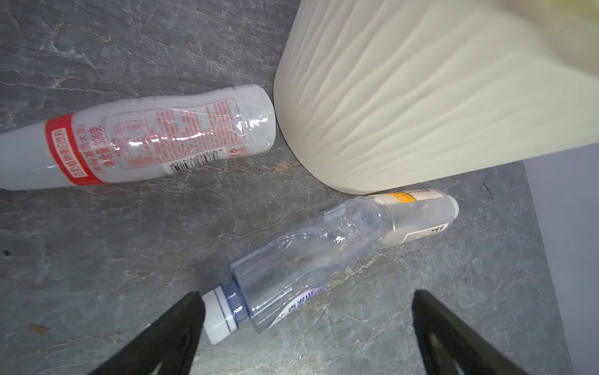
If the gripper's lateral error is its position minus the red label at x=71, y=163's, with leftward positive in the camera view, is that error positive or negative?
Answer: Negative.
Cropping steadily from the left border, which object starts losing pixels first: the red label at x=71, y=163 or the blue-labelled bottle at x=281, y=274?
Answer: The red label.
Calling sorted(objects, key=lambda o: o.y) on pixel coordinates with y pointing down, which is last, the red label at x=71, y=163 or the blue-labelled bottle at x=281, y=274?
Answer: The blue-labelled bottle.
